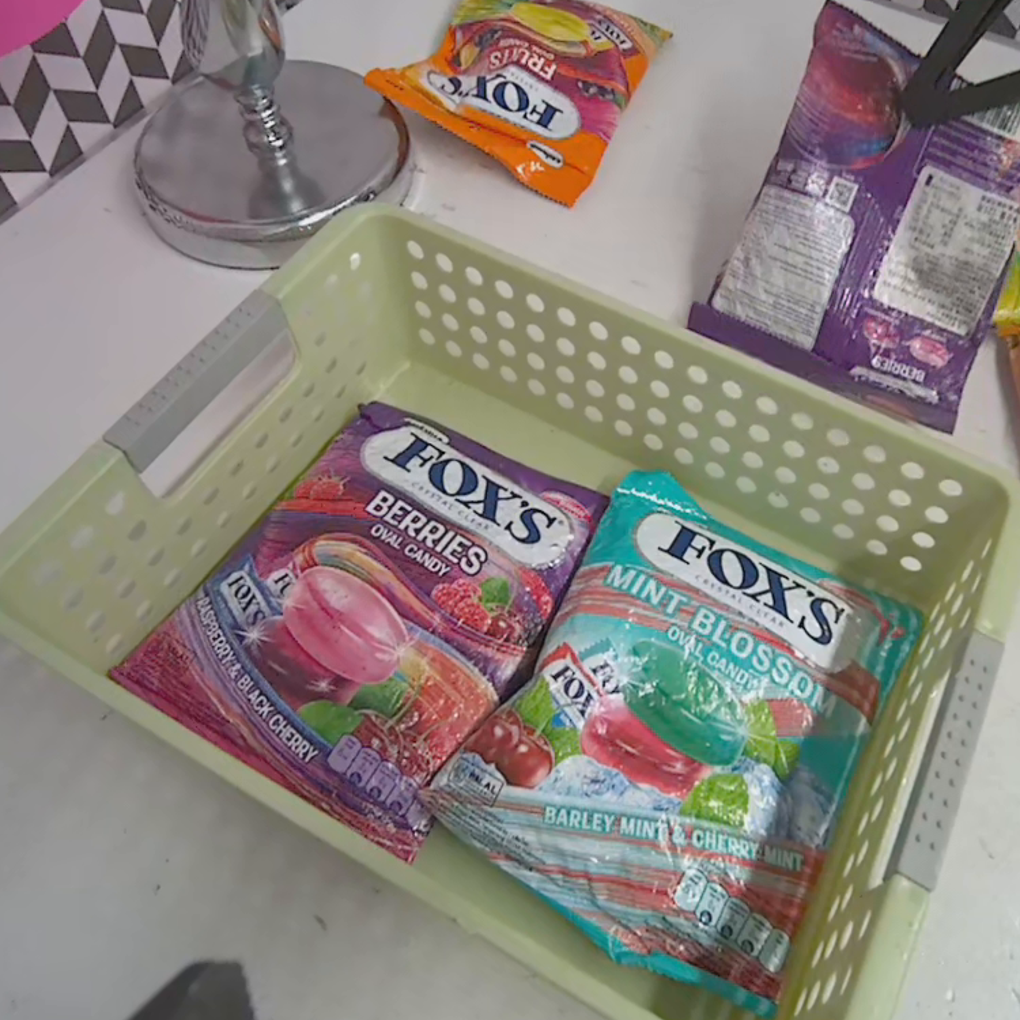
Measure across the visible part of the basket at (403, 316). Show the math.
True size ≈ 29.5 cm
Edge pixels: (181, 363), (947, 833)
Apparent size = √((947 − 181)² + (833 − 363)²) = 899 px
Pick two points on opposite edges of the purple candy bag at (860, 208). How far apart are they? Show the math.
True size ≈ 11.6 cm
Edge pixels: (768, 168), (1004, 271)
Apparent size = √((1004 − 768)² + (271 − 168)²) = 257 px
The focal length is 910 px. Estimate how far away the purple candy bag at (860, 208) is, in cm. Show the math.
Depth = focal length × true size ÷ apparent size = 910 × 11.6 ÷ 257 = 41.1 cm
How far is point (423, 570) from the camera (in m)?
0.361
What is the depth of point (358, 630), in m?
0.347
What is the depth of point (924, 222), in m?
0.421
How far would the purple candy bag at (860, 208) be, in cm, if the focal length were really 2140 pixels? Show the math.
Depth = focal length × true size ÷ apparent size = 2140 × 11.6 ÷ 257 = 96.6 cm
